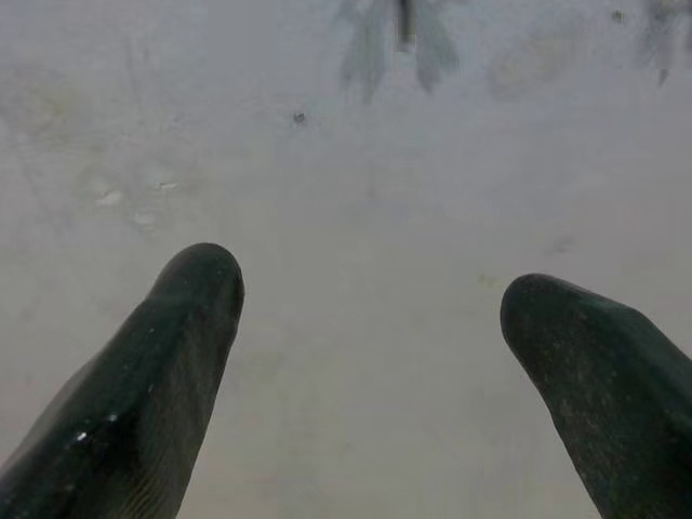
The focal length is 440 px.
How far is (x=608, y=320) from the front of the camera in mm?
73

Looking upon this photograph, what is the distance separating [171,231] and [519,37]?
27.9 centimetres

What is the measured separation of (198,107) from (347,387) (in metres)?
0.291

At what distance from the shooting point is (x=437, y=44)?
286 millimetres

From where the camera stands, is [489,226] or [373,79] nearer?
[373,79]

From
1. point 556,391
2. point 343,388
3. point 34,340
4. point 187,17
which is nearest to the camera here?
point 556,391

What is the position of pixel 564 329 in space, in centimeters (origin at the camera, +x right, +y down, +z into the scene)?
(4.0, 1.4, 8.2)

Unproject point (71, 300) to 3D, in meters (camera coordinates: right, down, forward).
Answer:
(-0.217, 0.034, 0.340)

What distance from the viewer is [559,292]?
0.087m

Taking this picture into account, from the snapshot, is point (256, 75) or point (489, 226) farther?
point (489, 226)

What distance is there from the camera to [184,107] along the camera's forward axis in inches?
11.13

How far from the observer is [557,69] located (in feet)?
1.010

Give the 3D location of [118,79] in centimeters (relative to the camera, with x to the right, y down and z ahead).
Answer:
(-14.2, -10.9, 26.9)

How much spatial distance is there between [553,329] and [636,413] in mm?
24

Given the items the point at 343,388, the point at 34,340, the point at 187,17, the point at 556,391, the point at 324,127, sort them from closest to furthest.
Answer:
the point at 556,391 < the point at 187,17 < the point at 324,127 < the point at 34,340 < the point at 343,388

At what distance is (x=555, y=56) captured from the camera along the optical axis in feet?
0.994

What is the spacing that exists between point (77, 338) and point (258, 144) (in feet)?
0.740

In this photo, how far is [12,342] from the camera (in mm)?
352

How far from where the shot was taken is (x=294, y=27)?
26.8 cm

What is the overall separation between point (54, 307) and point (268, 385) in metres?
0.191

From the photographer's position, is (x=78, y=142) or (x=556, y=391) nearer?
(x=556, y=391)

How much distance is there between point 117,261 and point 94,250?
1.7 cm

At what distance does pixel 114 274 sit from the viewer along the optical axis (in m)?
0.335
